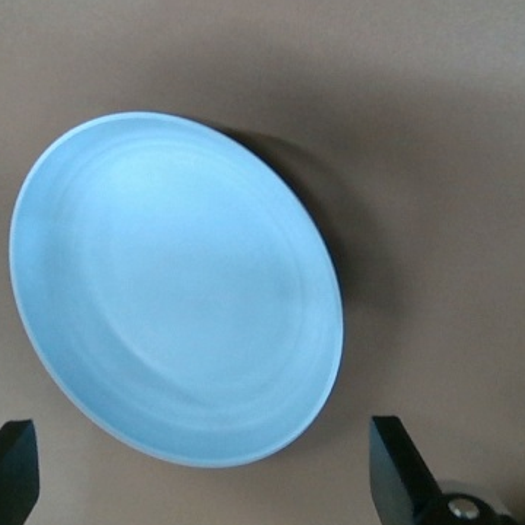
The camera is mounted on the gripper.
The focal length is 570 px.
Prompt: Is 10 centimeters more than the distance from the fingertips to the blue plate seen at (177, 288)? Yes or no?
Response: no

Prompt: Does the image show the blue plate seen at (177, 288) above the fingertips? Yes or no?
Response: yes

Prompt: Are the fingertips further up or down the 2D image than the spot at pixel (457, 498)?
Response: up

